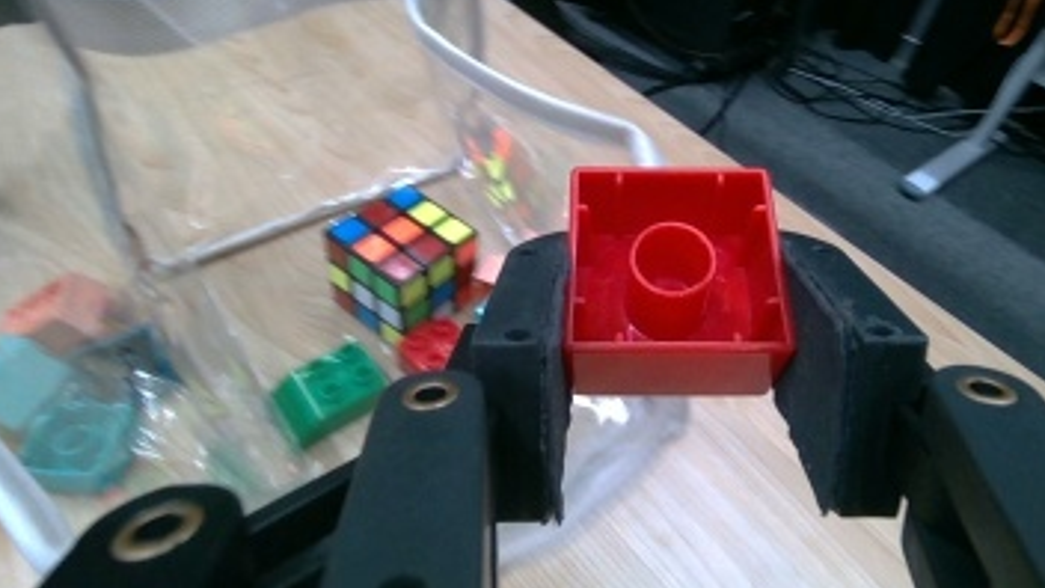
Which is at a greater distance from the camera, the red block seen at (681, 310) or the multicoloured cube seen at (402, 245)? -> The multicoloured cube.
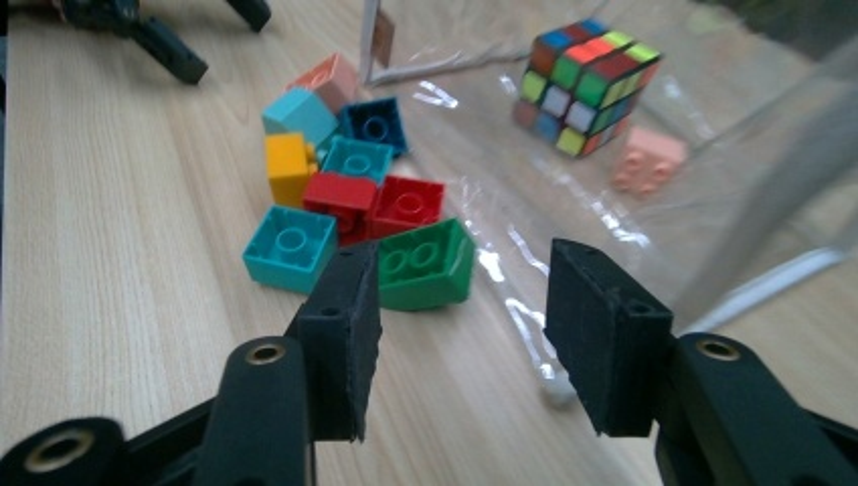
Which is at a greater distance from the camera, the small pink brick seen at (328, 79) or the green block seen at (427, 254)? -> The small pink brick.
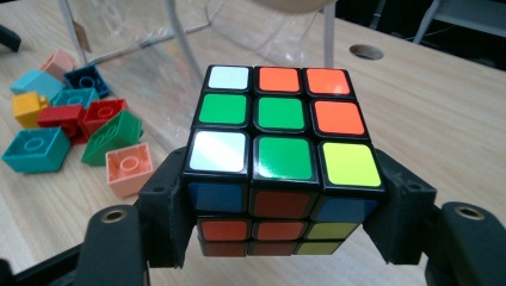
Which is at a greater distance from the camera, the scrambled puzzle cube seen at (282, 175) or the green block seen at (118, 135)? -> The green block.
